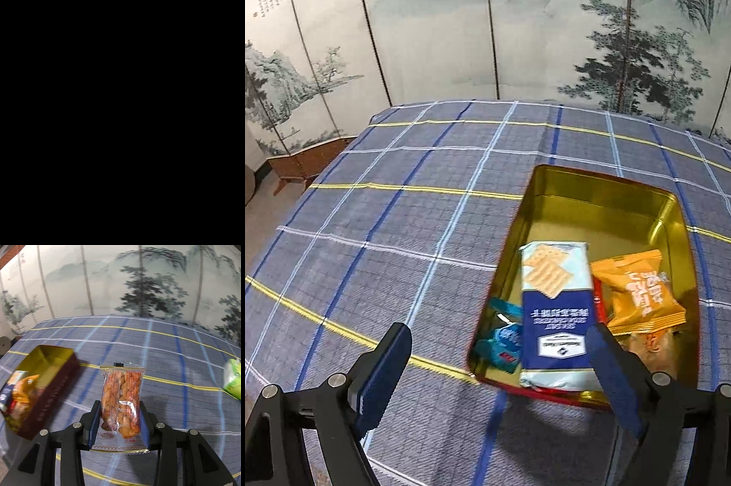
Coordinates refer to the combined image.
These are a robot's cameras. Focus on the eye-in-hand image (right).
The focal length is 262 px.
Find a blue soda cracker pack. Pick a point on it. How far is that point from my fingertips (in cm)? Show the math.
Where the fingertips would meet: at (498, 323), depth ≈ 13.1 cm
Blue soda cracker pack: at (557, 306), depth ≈ 17.5 cm
Forward = object depth - fingertip depth = 17.5 - 13.1 = 4.4 cm
Right of the fingertips ≈ 4.1 cm
Down from the fingertips ≈ 0.1 cm
Distance = √(forward² + right² + down²) = √(4.4² + 4.1² + 0.1²) = 6.0 cm
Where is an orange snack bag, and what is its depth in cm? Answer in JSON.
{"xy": [640, 292], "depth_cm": 16.2}
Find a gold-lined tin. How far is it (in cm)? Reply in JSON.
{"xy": [602, 198], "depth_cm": 29.5}
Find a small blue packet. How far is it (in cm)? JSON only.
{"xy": [503, 343], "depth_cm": 19.1}
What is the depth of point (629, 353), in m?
0.084
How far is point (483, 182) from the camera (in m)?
0.348
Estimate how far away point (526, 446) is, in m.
0.164
